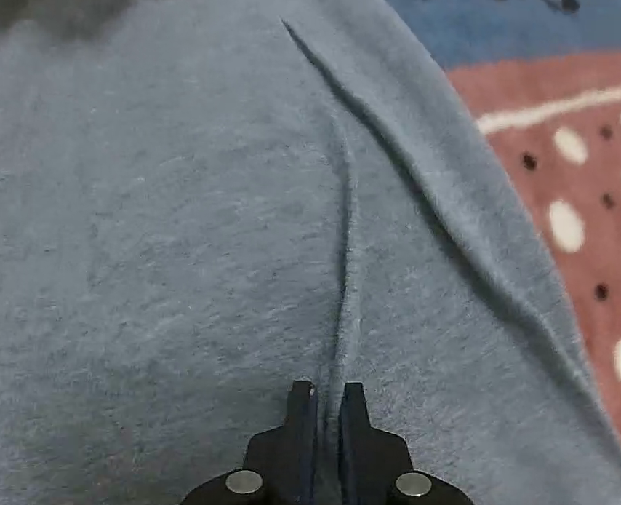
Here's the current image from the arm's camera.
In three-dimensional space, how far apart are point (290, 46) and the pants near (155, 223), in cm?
8.6
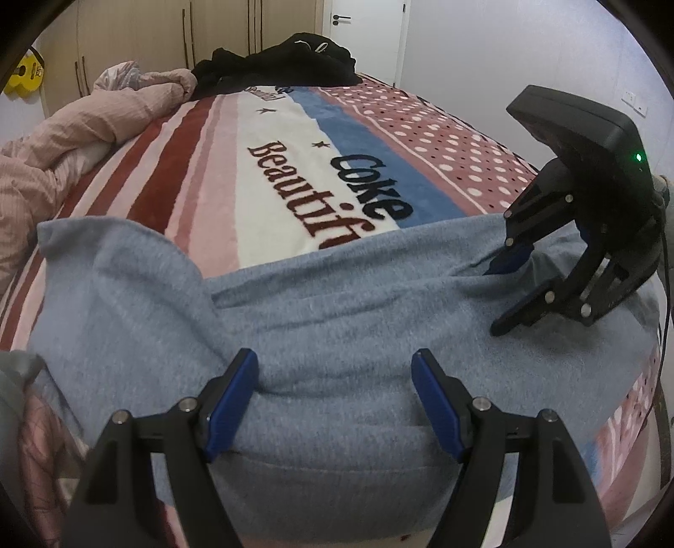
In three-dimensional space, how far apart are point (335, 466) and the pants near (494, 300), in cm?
15.7
